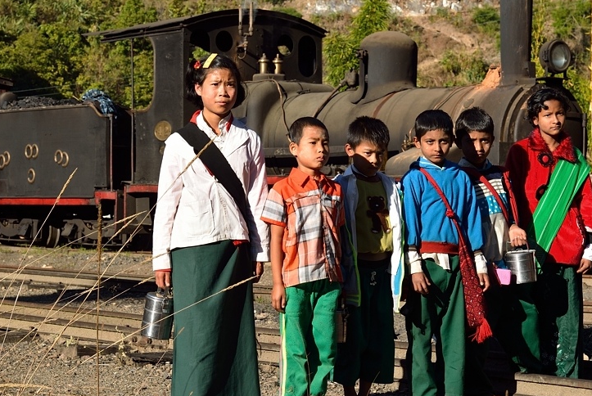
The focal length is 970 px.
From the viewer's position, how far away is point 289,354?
13.7 ft

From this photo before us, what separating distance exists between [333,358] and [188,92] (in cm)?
135

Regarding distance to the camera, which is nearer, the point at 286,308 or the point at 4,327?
the point at 286,308

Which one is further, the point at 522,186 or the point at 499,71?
the point at 499,71

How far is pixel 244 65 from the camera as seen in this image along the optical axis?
38.7ft

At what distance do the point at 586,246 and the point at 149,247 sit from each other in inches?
398

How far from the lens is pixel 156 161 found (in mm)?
12056

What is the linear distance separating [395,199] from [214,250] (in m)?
0.88

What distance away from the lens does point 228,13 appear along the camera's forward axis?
456 inches

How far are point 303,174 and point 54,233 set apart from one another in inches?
434

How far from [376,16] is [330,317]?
1017 inches

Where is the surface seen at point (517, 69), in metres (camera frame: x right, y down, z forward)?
(2.25, -1.31, 9.91)

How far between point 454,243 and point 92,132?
9051mm

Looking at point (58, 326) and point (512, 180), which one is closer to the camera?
point (512, 180)

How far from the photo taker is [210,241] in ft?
13.4

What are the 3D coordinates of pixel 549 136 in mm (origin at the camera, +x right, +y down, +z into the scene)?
(1300, -317, 4991)

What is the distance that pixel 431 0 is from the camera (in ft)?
145

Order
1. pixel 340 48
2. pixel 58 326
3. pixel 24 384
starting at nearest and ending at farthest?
pixel 24 384 < pixel 58 326 < pixel 340 48

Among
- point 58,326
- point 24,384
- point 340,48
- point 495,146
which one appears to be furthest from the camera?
point 340,48

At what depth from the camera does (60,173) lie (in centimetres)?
1355

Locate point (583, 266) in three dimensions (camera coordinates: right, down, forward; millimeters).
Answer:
(1429, 340, 4863)

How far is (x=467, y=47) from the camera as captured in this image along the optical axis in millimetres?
39511

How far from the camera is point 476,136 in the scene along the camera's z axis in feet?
15.6
